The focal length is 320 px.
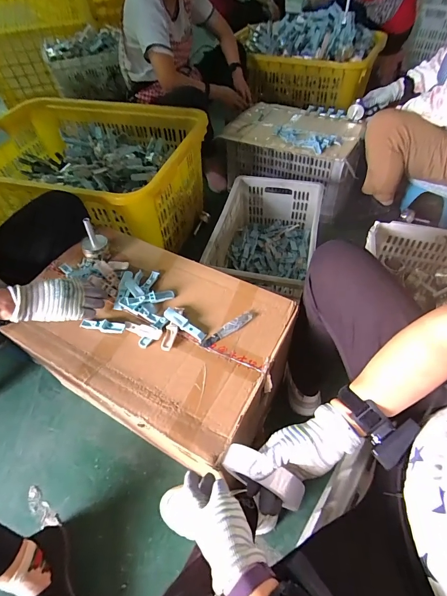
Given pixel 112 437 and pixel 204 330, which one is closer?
pixel 204 330

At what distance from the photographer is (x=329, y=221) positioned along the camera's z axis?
129.8cm

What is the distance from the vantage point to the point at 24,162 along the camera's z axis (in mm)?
1375

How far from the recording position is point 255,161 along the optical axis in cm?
129.6

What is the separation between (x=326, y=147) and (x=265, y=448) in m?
1.044

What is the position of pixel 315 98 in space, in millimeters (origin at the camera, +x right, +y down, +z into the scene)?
(464, -1010, 1579)

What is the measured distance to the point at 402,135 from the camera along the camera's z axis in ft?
3.097

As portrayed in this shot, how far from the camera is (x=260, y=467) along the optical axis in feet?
1.410

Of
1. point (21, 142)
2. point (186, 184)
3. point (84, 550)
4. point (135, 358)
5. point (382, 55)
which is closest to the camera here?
point (135, 358)

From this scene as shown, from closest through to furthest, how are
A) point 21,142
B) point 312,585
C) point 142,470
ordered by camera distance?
point 312,585 < point 142,470 < point 21,142

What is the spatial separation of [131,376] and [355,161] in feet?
3.575

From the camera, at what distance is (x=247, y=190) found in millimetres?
1146

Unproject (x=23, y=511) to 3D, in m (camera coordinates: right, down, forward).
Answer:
(-0.479, 0.512, 0.777)

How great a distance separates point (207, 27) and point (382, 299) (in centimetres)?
160.1

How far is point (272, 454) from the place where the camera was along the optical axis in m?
0.430

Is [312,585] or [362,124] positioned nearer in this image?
[312,585]

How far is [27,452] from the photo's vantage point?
85.1cm

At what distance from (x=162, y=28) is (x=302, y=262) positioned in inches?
43.58

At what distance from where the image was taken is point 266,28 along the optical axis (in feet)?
5.297

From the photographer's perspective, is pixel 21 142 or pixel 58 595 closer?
pixel 58 595

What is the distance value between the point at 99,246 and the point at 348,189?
3.154 feet

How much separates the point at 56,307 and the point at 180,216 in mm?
686

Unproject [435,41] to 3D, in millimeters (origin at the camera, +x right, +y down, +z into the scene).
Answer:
(1349, -1635, 1966)
